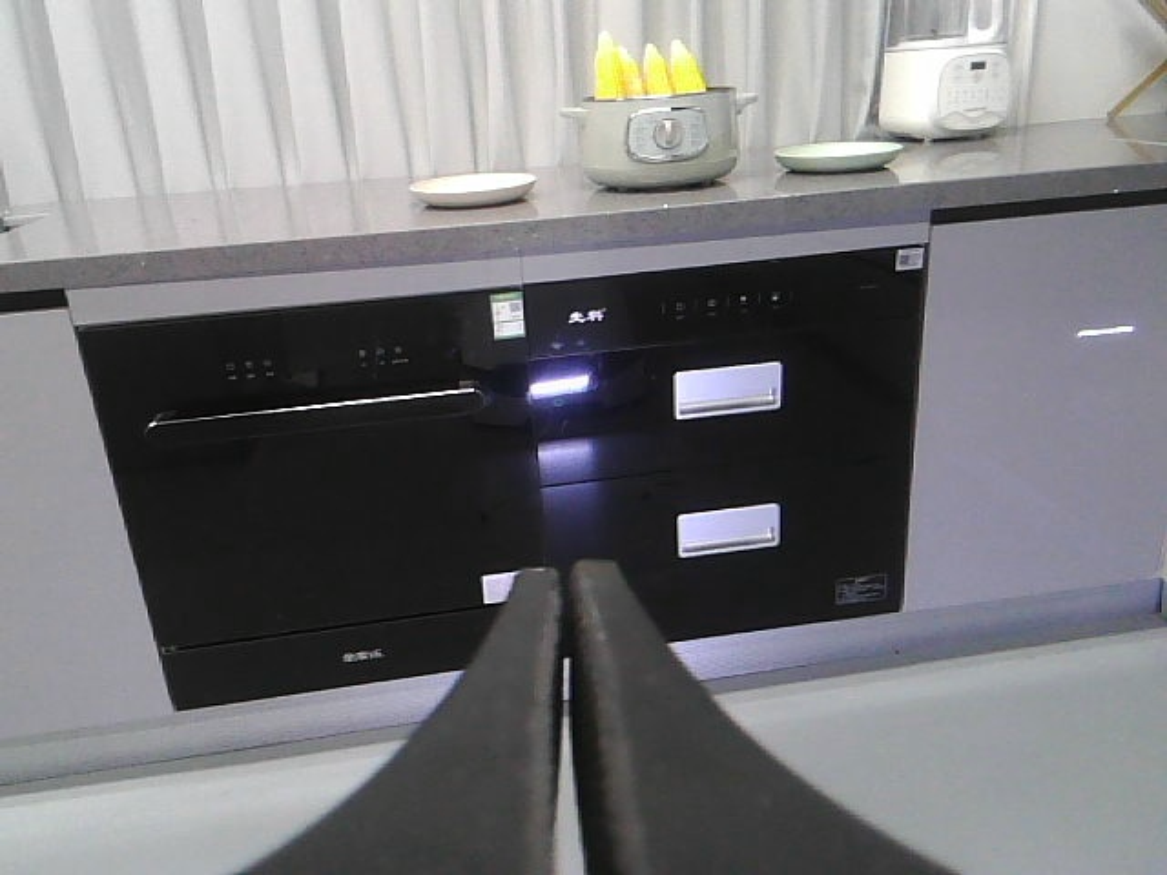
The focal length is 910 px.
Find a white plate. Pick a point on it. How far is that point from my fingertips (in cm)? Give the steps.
Where the fingertips would meet: pixel (564, 629), depth: about 12.0 cm
White plate: pixel (493, 192), depth: about 131.3 cm
Ahead = object depth - fingertip depth = 131.3 - 12.0 = 119.3 cm
Right of the fingertips: about -10.0 cm
Down from the fingertips: about -33.1 cm
Distance = sqrt(ahead^2 + right^2 + down^2) = sqrt(119.3^2 + (-10.0)^2 + (-33.1)^2) = 124.2 cm
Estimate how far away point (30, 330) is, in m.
1.178
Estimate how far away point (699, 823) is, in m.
0.065
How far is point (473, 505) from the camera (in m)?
1.358
